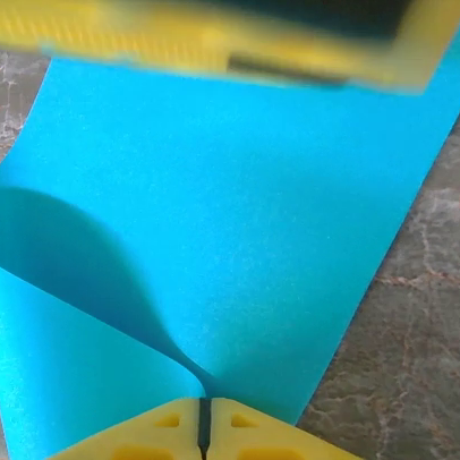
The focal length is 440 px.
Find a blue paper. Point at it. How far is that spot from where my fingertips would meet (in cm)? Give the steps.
Where the fingertips would meet: at (211, 421), depth ≈ 9.3 cm
Blue paper: at (176, 236), depth ≈ 9.9 cm
Forward = object depth - fingertip depth = 9.9 - 9.3 = 0.6 cm
Right of the fingertips ≈ -0.8 cm
Down from the fingertips ≈ -3.9 cm
Total distance = √(forward² + right² + down²) = √(0.6² + (-0.8)² + (-3.9)²) = 4.0 cm
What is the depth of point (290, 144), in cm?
9.0
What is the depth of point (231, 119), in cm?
9.5
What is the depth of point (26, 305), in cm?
11.0
